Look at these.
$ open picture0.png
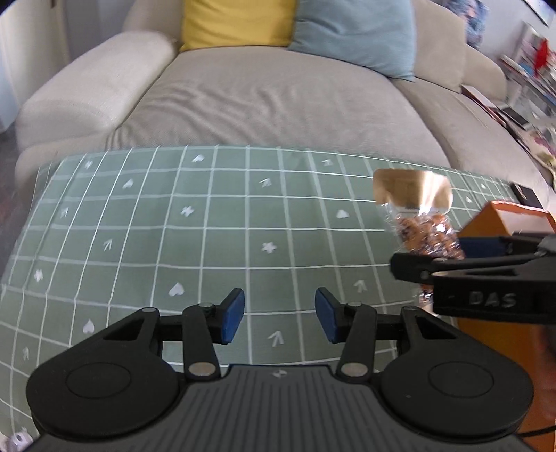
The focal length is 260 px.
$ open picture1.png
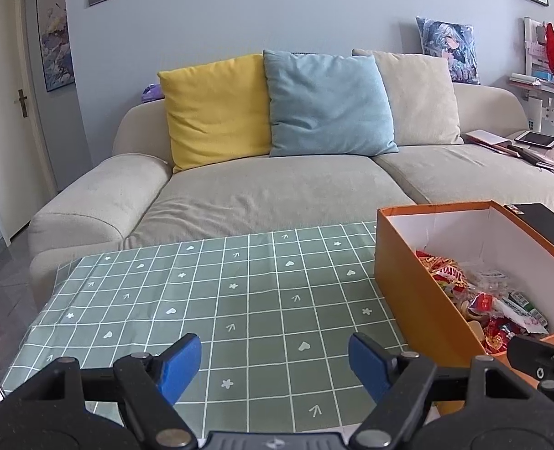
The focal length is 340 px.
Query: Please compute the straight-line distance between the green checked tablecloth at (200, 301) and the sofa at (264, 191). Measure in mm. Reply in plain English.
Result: approx 430 millimetres
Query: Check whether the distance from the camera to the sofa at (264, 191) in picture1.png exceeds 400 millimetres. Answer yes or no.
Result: Yes.
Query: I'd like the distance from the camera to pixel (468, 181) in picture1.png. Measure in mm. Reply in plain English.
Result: Approximately 865 millimetres.
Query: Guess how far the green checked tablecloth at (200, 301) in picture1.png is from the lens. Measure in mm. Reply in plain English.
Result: I'd say 508 millimetres.
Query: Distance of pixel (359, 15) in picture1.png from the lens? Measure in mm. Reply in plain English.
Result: It's roughly 1338 millimetres from the lens.
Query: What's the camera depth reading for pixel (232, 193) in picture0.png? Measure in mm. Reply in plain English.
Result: It's about 319 millimetres away.
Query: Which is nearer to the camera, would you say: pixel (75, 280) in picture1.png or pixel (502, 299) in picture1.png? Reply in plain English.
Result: That would be pixel (502, 299) in picture1.png.
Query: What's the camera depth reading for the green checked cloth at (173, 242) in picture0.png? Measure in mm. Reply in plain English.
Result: Maybe 268 millimetres.
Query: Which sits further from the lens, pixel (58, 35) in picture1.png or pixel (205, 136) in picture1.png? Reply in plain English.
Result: Pixel (58, 35) in picture1.png is further.
